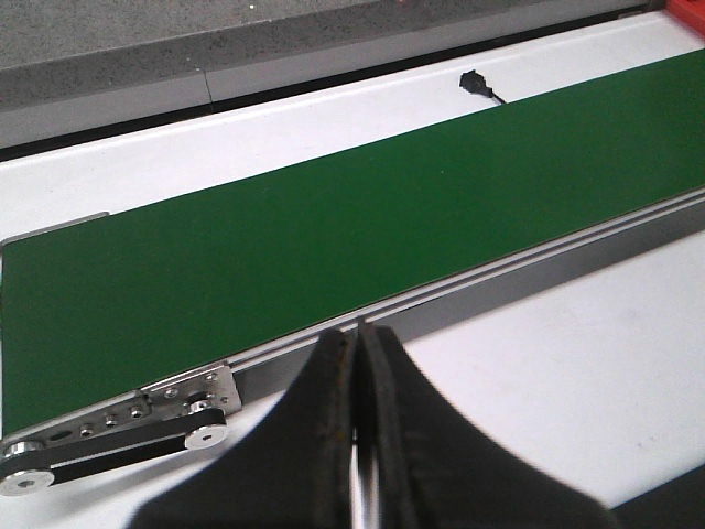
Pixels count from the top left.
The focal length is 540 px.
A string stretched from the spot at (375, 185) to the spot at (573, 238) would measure 15.2 cm.
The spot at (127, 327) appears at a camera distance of 34.7 cm.
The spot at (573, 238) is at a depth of 39.6 cm.
